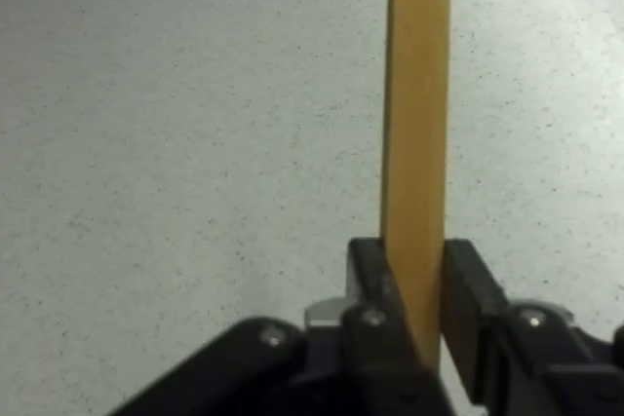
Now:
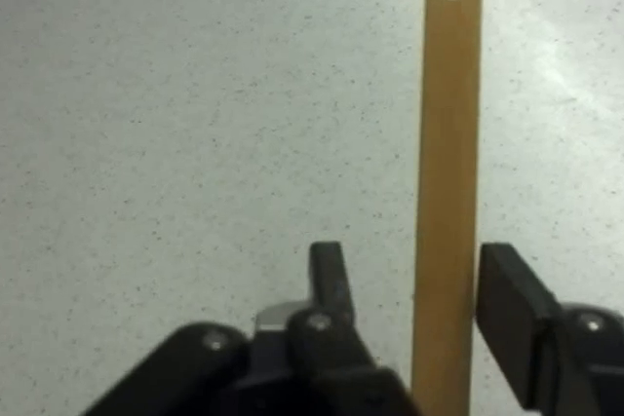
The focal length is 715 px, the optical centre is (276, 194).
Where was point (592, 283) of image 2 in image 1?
out of view
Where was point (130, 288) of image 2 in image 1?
[214, 307]
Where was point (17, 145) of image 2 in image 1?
[104, 165]
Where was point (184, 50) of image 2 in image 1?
[265, 74]
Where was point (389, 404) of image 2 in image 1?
on the gripper
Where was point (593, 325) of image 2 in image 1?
on the gripper
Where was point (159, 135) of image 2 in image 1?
[241, 158]
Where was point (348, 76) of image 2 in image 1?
hidden
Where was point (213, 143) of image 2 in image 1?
[293, 166]
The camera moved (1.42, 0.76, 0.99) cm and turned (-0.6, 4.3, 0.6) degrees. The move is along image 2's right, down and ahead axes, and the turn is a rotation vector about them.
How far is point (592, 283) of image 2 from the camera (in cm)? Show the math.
In image 1: out of view, so can't triangulate
Depth ≈ 29.9 cm
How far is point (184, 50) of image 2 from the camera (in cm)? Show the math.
In image 1: (265, 74)
Lens distortion: small
Corrected for the turn = (265, 74) rotated by (0.6, -4.3, -0.6) degrees = (210, 66)
Disparity in x = 210 - 184 = 26 px
Pixels from centre = 210 - 276 = -66 px
Depth = (focal length · move right - pixels from centre · move ahead) / disparity = (715 · 1.42 - (-66) · 0.99) / 26 = (1015.3 - (-65.34)) / 26 = 1080.64 / 26 = 41.6 cm
